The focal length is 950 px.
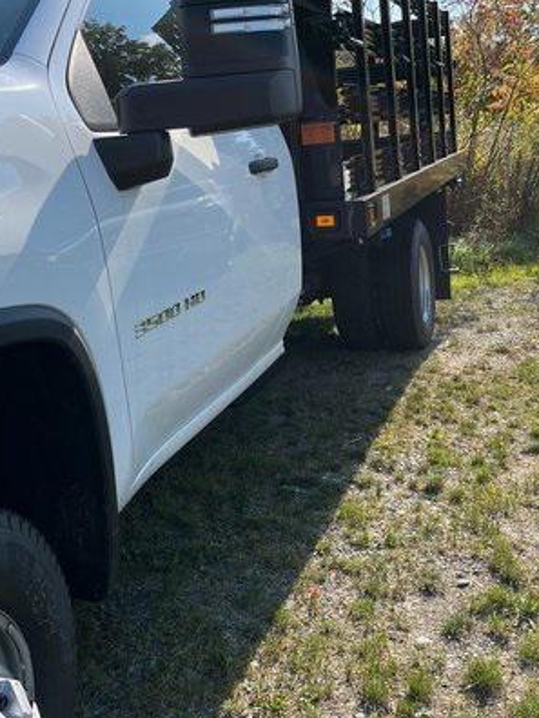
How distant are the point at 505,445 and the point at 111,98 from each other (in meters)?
2.84

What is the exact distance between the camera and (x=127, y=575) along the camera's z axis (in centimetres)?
345

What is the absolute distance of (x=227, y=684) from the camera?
2811mm

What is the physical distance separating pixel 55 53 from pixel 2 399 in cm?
87

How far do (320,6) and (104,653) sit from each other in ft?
10.0

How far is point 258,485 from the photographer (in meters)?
4.24

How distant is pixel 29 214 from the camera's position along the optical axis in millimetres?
1908

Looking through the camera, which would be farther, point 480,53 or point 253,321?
point 480,53

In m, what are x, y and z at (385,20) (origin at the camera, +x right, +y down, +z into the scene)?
(0.65, -1.88, 5.18)

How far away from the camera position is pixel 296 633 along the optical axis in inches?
121

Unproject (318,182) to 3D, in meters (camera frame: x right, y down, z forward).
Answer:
(0.23, -0.82, 4.36)

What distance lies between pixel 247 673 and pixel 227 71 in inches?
68.6

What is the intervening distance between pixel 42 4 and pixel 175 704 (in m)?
1.94

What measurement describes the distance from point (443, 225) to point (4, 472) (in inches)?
219

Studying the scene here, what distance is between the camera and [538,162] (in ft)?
37.2

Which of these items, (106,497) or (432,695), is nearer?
(106,497)

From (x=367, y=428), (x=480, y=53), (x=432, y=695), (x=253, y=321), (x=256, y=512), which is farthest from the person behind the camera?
(x=480, y=53)

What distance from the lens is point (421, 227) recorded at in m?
6.39

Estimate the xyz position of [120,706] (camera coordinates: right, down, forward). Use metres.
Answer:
(-0.42, 0.97, 2.73)

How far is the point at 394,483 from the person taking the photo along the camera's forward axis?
167 inches

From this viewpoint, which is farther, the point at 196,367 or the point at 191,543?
the point at 191,543

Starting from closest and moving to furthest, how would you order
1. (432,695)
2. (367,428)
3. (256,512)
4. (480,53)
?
(432,695)
(256,512)
(367,428)
(480,53)

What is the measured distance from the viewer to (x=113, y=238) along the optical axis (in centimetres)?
226
